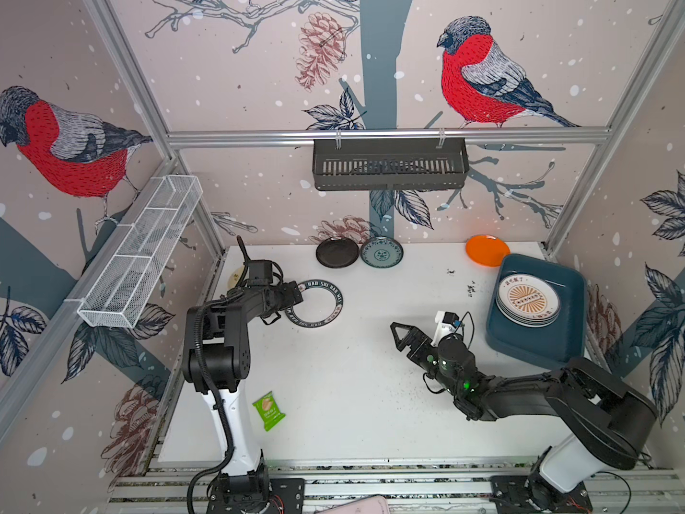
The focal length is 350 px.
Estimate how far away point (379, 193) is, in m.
1.120
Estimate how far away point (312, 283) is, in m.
1.114
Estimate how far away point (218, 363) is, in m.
0.551
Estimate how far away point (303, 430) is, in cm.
84.3
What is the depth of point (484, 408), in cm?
66.1
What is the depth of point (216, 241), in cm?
122.0
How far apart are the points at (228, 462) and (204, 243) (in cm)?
79.1
